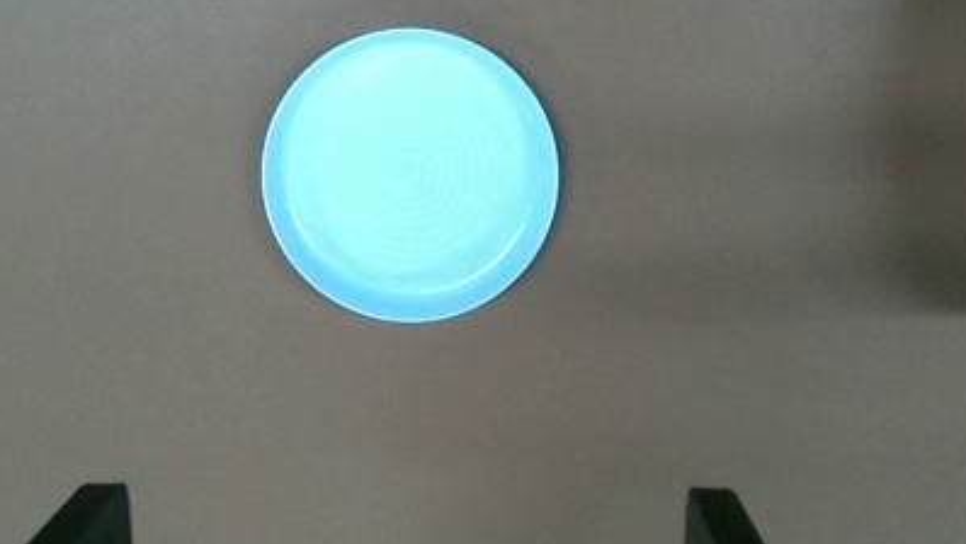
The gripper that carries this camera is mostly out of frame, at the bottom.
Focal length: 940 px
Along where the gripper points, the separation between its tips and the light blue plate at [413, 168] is 44.4 centimeters.
